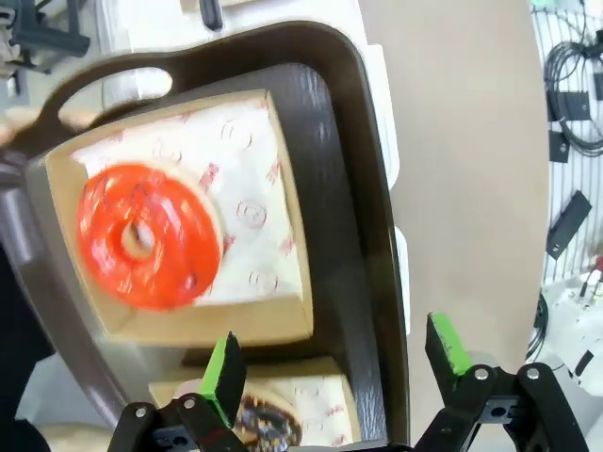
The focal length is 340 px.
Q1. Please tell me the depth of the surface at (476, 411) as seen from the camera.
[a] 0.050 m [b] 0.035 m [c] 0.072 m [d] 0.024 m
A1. c

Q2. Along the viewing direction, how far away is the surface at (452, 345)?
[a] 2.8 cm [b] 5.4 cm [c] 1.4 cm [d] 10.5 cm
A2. d

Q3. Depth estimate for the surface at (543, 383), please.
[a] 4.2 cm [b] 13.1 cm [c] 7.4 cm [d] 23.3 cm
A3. c

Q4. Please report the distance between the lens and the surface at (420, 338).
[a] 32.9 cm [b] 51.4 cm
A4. b

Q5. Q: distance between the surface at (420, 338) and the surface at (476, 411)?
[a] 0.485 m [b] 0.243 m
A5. a

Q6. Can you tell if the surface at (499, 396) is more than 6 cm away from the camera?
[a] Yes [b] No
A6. a

